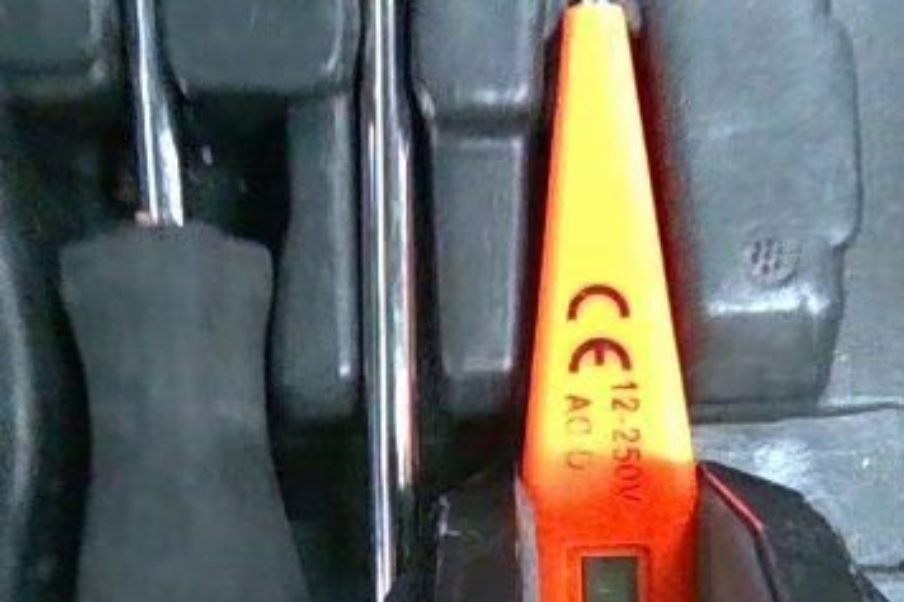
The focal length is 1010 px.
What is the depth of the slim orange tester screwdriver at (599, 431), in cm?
9.5
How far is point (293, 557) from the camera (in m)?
0.096
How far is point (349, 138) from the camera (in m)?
0.098
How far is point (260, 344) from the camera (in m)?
0.098
